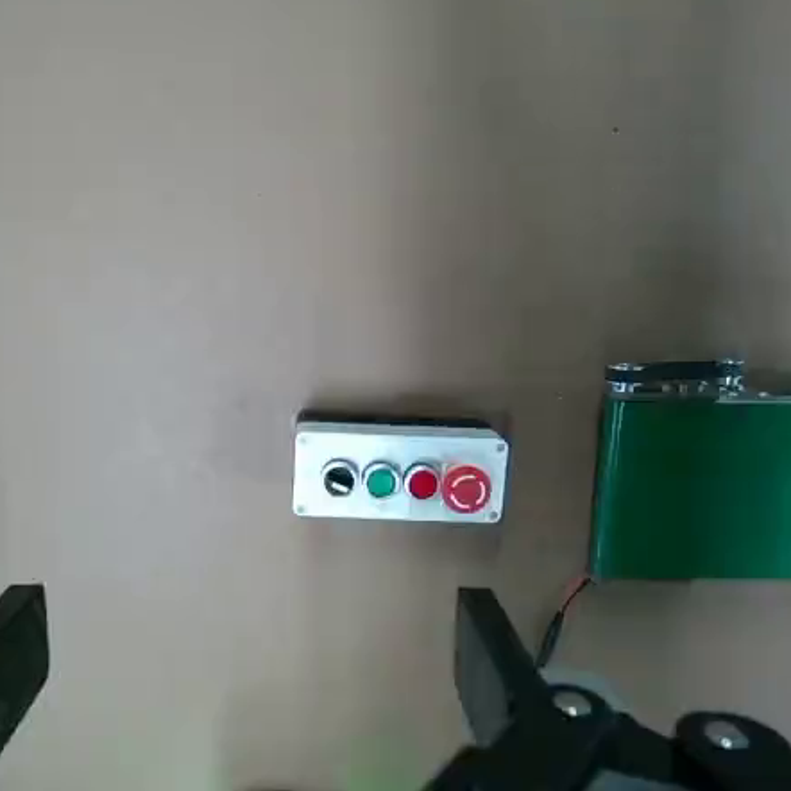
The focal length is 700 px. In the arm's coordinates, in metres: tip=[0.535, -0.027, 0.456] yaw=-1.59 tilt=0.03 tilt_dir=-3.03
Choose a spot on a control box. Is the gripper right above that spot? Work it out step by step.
Control box: pixel (399, 471)
Where the gripper would land: (290, 349)
Error right in the image ≈ 0.089 m
Error up in the image ≈ -0.090 m
Image right, in the arm's axes = (cos(yaw), sin(yaw)) = (cos(-1.59), sin(-1.59)) = (-0.019, -1.000)
Image up, in the arm's axes = (-sin(yaw), cos(yaw)) = (1.000, -0.019)
Move = error right × image right + error up × image up = 0.089 × (-0.019, -1.000) + (-0.090) × (1.000, -0.019) = (-0.092, -0.087) m
New position = tip + move = (0.535, -0.027) + (-0.092, -0.087) = (0.443, -0.114) m
Length of the move = √((-0.092)² + (-0.087)²) = 0.127 m
Lined up (within 0.02 m)? 0.127 ≥ 0.02, so no
